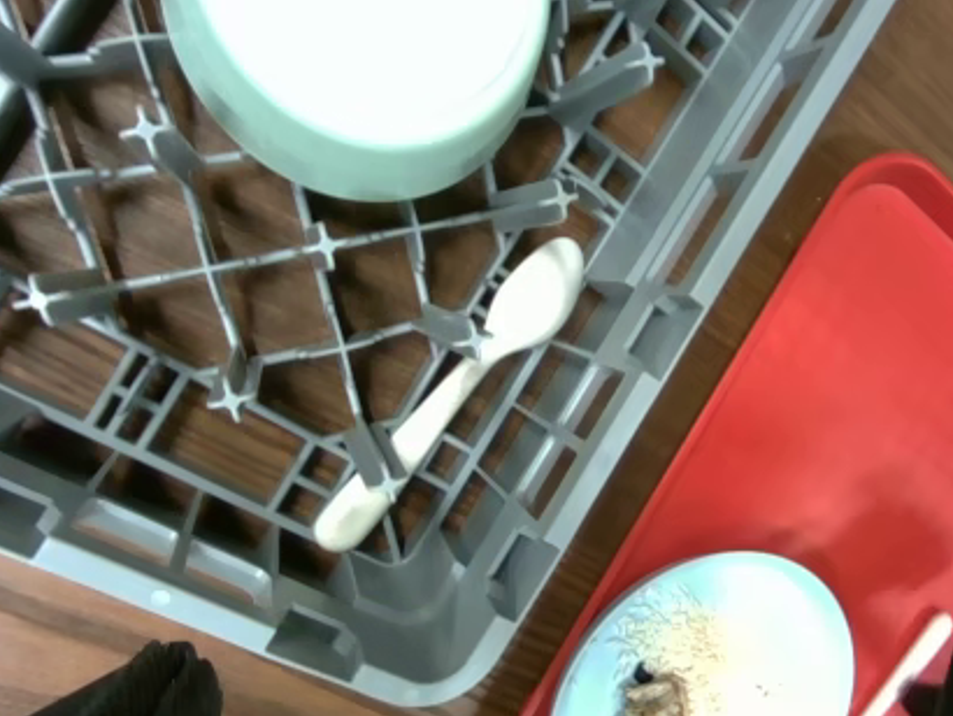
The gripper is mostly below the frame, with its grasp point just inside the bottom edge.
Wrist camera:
- Check whether the pale blue plate @ (756, 589) lies right of the TCP. (Y/N)
- Y.
- Check whether the white spoon @ (535, 298) lies right of the TCP. (Y/N)
- N.
- How far forward is the pale blue plate @ (756, 589), measured from the fingertips along where the gripper points?
- Approx. 25.2 centimetres.
- What is the remaining forward travel for the fingers to reach the white spoon @ (535, 298)?
- Approx. 21.8 centimetres.
